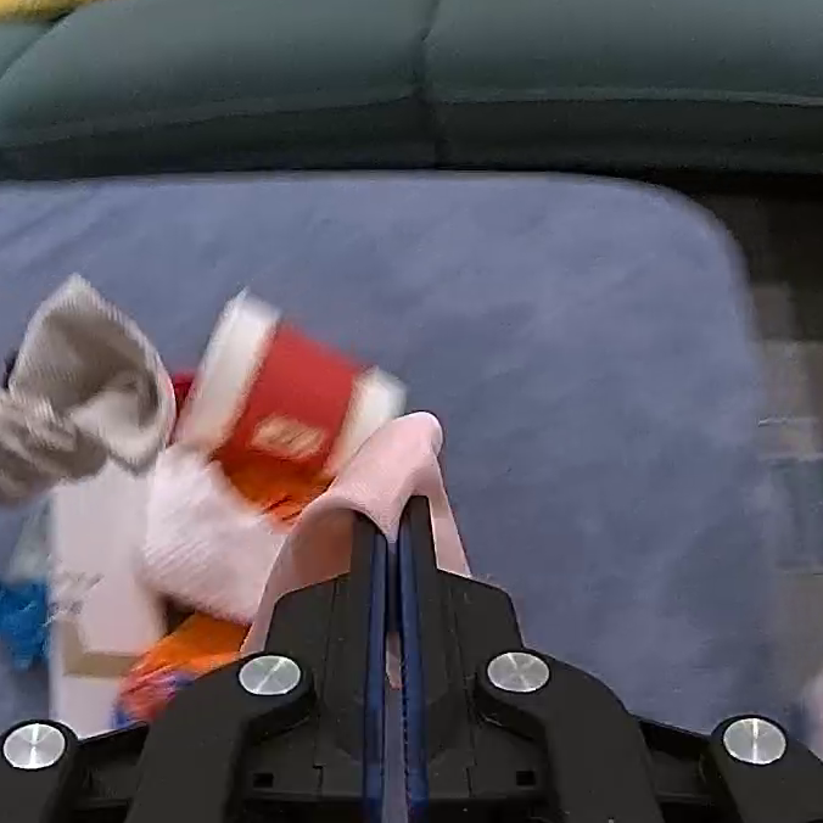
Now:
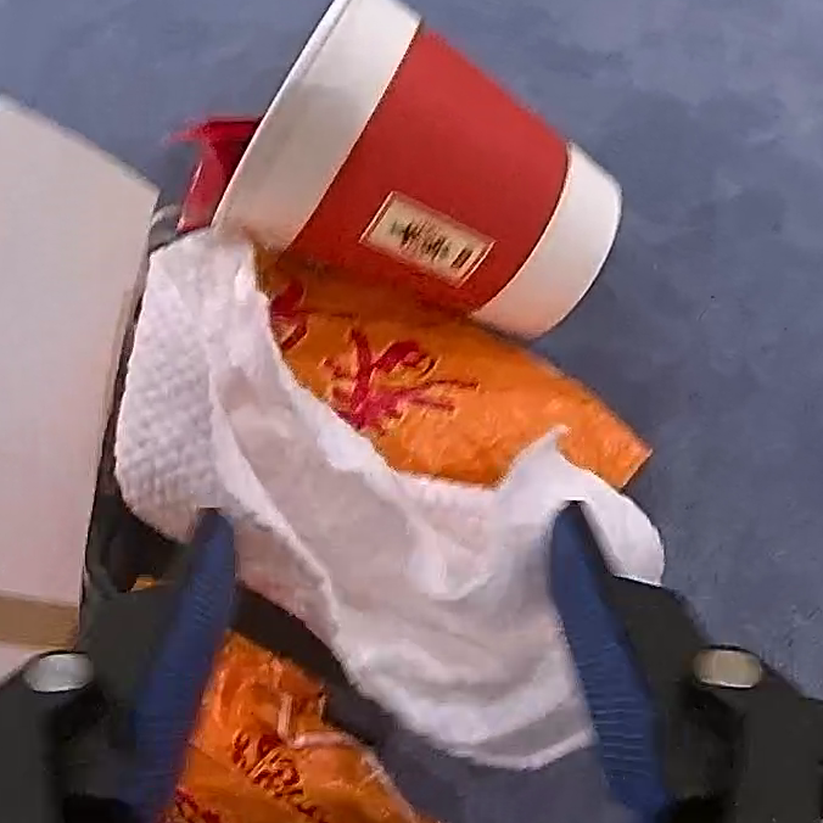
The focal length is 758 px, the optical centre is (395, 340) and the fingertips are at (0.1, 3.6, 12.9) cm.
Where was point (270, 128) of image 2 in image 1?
[198, 389]
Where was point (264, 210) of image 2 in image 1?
[204, 431]
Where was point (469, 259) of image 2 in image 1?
[314, 445]
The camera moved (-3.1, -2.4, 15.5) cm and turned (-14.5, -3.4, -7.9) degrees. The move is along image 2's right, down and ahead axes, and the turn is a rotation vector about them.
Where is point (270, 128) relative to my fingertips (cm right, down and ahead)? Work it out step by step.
In image 1: (198, 389)
Lens distortion: too large to triangulate
Depth ~ 15.2 cm
Right of the camera ~ -2.6 cm
Down from the camera ~ -4.4 cm
Offset = (right, down, depth) - fingertips = (-2.6, -4.4, 15.2) - (0.1, 3.6, 12.9) = (-2.7, -8.0, 2.3) cm
Between the fingers? no
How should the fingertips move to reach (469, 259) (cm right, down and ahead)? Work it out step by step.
In image 1: (314, 445)
Lens distortion: small
With the camera's turn undone = (314, 445) rotated by (14.5, 3.4, 7.9) degrees = (359, 244)
Disparity in x = 359 - 469 = -110 px
Pixels from centre = 359 - 395 = -36 px
Depth = (focal length * move right - pixels from centre * move ahead) / disparity = (758 * (-3.1) - (-36) * 15.5) / (-110) = (-2349.8 - (-558)) / (-110) = -1791.8 / (-110) = 16.3 cm
Right of the camera = (x - centre x) * depth / focal length = (469 - 395) * 16.3 / 758 = 1.6 cm
Down from the camera = (y - centre y) * depth / focal length = (259 - 340) * 16.3 / 758 = -1.7 cm
Offset = (right, down, depth) - fingertips = (1.6, -1.7, 16.3) - (0.1, 3.6, 12.9) = (1.5, -5.3, 3.4) cm
Between the fingers? no
